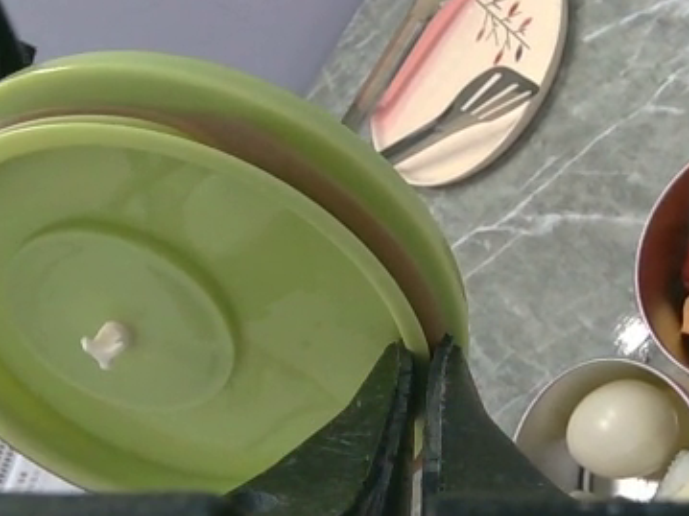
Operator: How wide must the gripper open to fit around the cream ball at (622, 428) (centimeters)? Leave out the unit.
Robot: 5.4
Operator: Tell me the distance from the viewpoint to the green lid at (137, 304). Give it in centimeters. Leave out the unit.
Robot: 14.7
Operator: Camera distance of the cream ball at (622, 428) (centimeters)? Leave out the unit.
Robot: 36.3
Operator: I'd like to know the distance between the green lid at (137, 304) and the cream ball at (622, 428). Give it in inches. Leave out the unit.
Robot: 10.6
